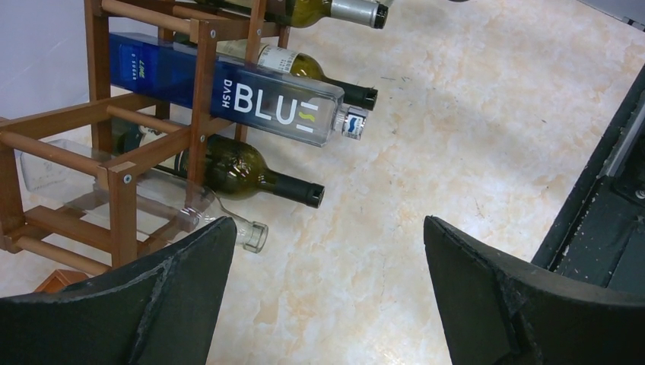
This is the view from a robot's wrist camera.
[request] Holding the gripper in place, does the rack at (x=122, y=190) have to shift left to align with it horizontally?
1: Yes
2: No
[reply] 2: No
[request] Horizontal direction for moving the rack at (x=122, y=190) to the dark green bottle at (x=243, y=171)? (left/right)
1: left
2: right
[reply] 2: right
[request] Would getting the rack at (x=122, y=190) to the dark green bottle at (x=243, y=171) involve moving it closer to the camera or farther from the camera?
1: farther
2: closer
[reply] 1: farther
